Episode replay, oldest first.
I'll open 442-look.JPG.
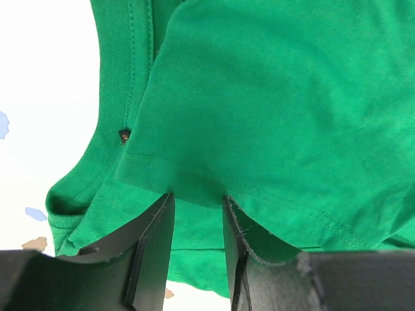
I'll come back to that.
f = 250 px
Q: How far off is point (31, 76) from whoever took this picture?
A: From the viewpoint of this photo, point (31, 76) is 12.8 cm away.
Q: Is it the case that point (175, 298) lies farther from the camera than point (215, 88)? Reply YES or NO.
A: YES
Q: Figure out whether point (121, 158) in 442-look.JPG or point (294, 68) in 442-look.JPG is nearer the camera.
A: Of point (294, 68) in 442-look.JPG and point (121, 158) in 442-look.JPG, nearest the camera position is point (294, 68) in 442-look.JPG.
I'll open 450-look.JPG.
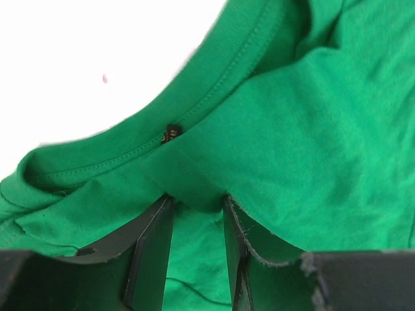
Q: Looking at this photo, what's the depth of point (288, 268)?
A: The image puts point (288, 268) at a depth of 4.0 cm.
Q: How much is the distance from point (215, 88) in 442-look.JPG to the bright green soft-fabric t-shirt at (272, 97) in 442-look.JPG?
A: The straight-line distance between point (215, 88) in 442-look.JPG and the bright green soft-fabric t-shirt at (272, 97) in 442-look.JPG is 3.0 cm.
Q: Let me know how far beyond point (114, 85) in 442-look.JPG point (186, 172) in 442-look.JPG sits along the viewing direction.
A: The extra depth of point (186, 172) in 442-look.JPG over point (114, 85) in 442-look.JPG is 2.5 cm.
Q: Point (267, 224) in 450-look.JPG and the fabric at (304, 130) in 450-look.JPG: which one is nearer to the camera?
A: Comparing how far point (267, 224) in 450-look.JPG and the fabric at (304, 130) in 450-look.JPG are from the camera, the nearer is the fabric at (304, 130) in 450-look.JPG.
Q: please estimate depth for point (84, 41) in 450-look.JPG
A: Point (84, 41) in 450-look.JPG sits 10.9 cm from the camera.
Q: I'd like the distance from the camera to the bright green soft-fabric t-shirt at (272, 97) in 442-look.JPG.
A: The camera sees the bright green soft-fabric t-shirt at (272, 97) in 442-look.JPG at a depth of 13.1 cm.
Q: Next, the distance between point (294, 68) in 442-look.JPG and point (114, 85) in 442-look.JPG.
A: Measured point to point, point (294, 68) in 442-look.JPG and point (114, 85) in 442-look.JPG are 8.9 cm apart.
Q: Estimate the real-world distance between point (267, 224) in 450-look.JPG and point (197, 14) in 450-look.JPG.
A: A straight line from point (267, 224) in 450-look.JPG to point (197, 14) in 450-look.JPG would be 13.1 cm long.
